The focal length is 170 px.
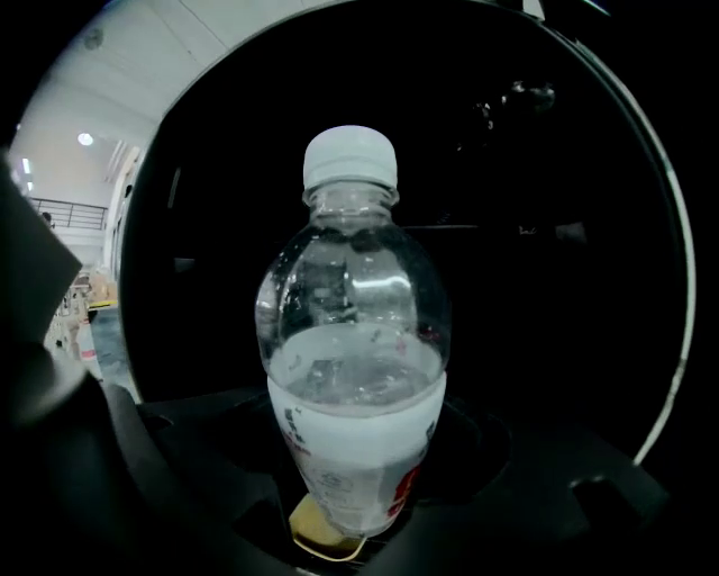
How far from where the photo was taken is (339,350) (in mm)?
69

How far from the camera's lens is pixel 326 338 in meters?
0.07

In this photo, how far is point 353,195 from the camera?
0.08 meters

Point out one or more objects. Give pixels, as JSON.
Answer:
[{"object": "clear water bottle", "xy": [354, 350]}]

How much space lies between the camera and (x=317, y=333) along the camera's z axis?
0.229 ft
